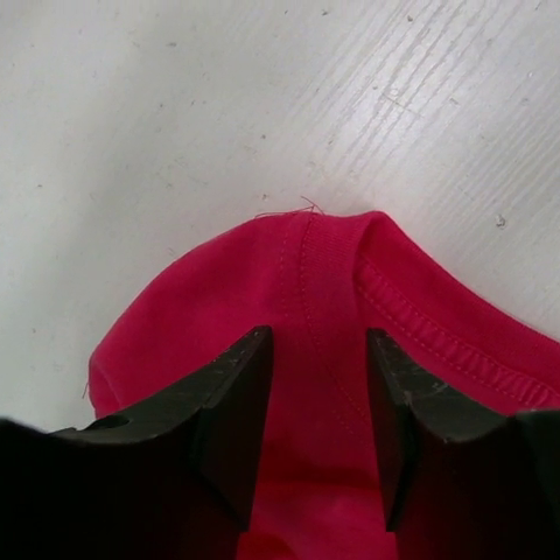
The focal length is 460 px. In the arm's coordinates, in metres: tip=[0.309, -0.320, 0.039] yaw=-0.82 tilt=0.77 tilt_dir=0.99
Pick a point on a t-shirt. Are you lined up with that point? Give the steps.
T-shirt: at (319, 281)
Where the gripper would land if lowered vertically: (319, 332)
Error right in the image ≈ -0.001 m
Error up in the image ≈ 0.017 m
Image right, in the arm's axes = (cos(yaw), sin(yaw)) = (cos(-0.82), sin(-0.82)) = (0.682, -0.731)
Image up, in the arm's axes = (-sin(yaw), cos(yaw)) = (0.731, 0.682)
Move = error right × image right + error up × image up = -0.001 × (0.682, -0.731) + 0.017 × (0.731, 0.682) = (0.012, 0.012) m
Target = tip + move = (0.309, -0.320) + (0.012, 0.012) = (0.321, -0.308) m
Length of the move = √(0.012² + 0.012²) = 0.017 m
Lined up (within 0.02 m)? 0.017 < 0.02, so yes
